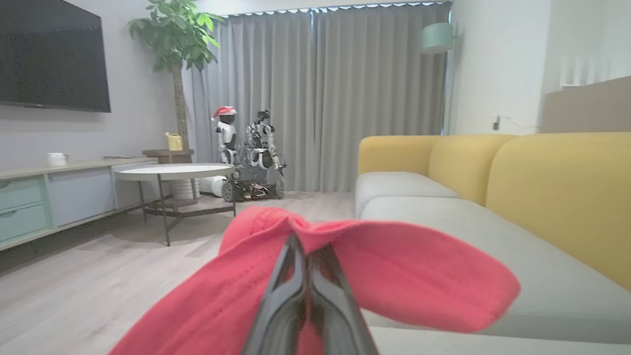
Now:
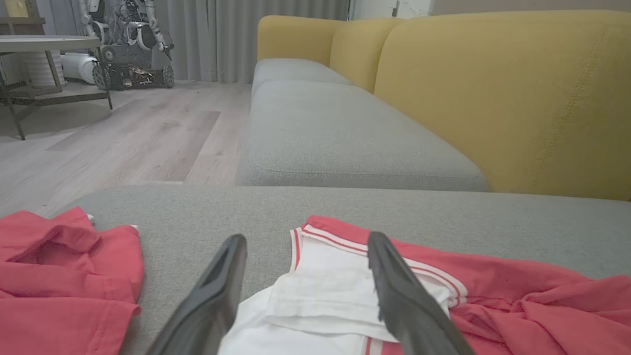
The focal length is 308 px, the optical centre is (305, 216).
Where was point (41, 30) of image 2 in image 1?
[189, 159]
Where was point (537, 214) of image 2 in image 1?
out of view
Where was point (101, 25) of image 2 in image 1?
[232, 152]
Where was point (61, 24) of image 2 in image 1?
[202, 151]
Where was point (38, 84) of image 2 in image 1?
[181, 197]
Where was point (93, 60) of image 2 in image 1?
[223, 179]
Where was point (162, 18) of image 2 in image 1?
[278, 142]
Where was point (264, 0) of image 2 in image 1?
[364, 120]
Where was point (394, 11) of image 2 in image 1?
[495, 125]
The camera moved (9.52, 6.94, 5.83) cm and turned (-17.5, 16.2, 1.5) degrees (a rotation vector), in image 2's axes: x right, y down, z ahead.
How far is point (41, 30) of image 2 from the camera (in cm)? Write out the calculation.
In image 1: (189, 159)
Lens distortion: too large to triangulate
Depth by eye ≈ 229.4 cm
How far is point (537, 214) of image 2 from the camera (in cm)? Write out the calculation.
In image 1: out of view, so can't triangulate
Depth by eye ≈ 42.6 cm
